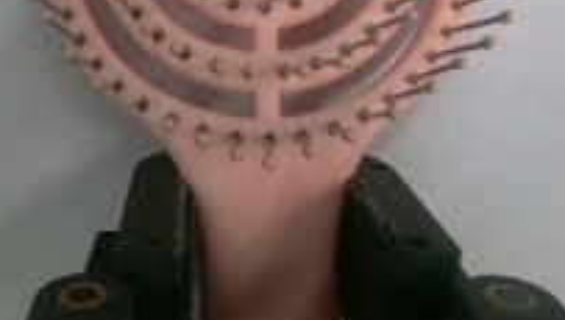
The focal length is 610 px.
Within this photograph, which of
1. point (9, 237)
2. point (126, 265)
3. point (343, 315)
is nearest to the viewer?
point (126, 265)

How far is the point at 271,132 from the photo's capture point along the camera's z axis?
0.08 m

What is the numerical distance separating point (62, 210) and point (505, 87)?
86mm

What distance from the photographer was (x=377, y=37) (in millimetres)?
80

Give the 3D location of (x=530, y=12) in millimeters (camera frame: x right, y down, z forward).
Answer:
(44, -27, 116)

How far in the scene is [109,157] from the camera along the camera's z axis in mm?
110

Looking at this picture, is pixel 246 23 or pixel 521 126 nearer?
pixel 246 23

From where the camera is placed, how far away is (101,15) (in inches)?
3.10

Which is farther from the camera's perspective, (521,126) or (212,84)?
(521,126)

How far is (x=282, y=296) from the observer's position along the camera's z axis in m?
0.09

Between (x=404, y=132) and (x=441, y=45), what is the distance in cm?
3.4

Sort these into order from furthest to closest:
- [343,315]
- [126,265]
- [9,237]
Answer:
[9,237]
[343,315]
[126,265]

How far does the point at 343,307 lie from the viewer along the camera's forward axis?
90 millimetres

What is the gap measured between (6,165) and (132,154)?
0.084 feet

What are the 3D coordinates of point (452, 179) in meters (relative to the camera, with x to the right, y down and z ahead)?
(0.031, 0.004, 0.118)

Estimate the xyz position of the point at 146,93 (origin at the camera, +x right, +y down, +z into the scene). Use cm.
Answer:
(-1.8, -0.9, 7.6)

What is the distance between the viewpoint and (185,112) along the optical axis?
7.7cm

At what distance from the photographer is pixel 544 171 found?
11.9 cm

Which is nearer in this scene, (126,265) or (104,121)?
(126,265)

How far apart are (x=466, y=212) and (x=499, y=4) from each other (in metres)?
0.04

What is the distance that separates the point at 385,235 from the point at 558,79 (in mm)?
62

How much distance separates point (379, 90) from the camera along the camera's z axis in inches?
3.18
